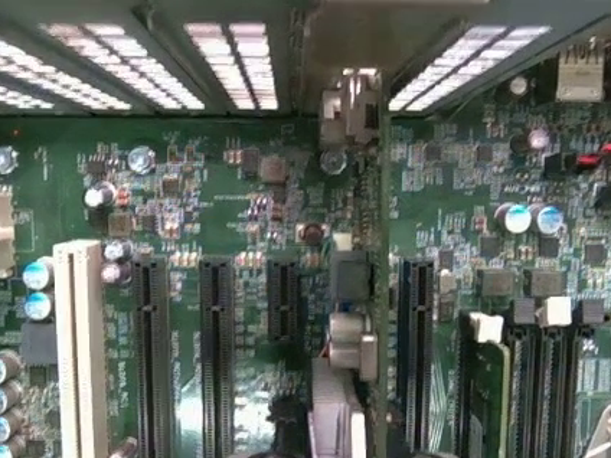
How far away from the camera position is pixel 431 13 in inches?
2.94

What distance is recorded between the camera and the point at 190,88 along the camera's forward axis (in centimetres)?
12.9

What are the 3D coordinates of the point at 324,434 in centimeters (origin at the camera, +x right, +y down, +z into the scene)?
(0.4, 4.4, 12.1)

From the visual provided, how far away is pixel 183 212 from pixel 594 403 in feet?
0.476

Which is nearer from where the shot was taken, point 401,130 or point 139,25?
point 139,25

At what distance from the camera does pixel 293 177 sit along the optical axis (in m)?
0.175

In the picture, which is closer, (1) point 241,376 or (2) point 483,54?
(2) point 483,54

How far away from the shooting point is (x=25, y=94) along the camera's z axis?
0.444 feet

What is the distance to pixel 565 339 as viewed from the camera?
17.5cm

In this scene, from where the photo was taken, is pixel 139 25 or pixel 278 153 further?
pixel 278 153

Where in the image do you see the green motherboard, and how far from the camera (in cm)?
[208,185], 17.4 cm

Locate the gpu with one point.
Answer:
(375,329)

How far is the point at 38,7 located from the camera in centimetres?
7.3

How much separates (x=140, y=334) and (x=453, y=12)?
136mm

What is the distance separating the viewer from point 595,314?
16.1 centimetres

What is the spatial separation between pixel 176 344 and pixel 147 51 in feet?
0.347

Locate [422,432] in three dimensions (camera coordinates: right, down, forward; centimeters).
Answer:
(3.7, 6.4, 17.4)

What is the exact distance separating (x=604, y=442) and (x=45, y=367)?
0.596 ft

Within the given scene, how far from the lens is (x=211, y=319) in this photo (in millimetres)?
175
